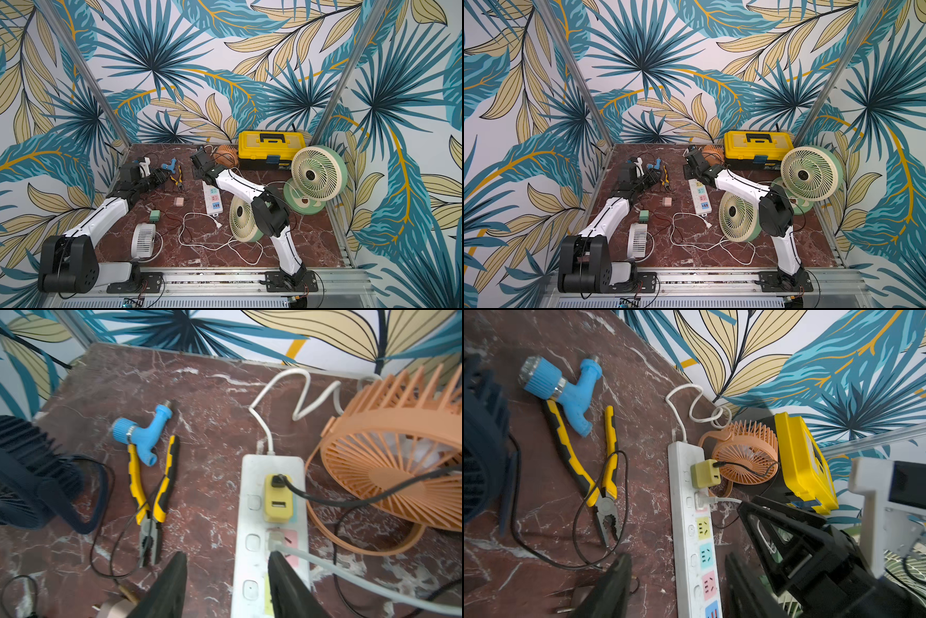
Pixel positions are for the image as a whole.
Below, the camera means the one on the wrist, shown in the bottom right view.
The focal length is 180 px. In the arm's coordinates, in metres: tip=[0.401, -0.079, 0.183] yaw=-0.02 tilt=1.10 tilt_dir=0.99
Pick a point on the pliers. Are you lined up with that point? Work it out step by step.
Pliers: at (611, 470)
Where the gripper would land, going straight down: (571, 547)
Error right in the picture: about 0.023 m
Error up in the picture: about 0.086 m
Picture right, in the arm's axes = (cos(yaw), sin(yaw)) = (cos(-0.02), sin(-0.02)) = (1.000, -0.020)
Picture up, in the arm's axes = (-sin(yaw), cos(yaw)) = (0.020, 1.000)
Move = error right * picture right + error up * picture up = 0.023 * (1.000, -0.020) + 0.086 * (0.020, 1.000) = (0.025, 0.086) m
Goal = tip + move = (0.401, -0.079) + (0.025, 0.086) = (0.426, 0.007) m
Length of the move = sqrt(0.025^2 + 0.086^2) = 0.090 m
Lined up (within 0.02 m)? 0.090 >= 0.02, so no
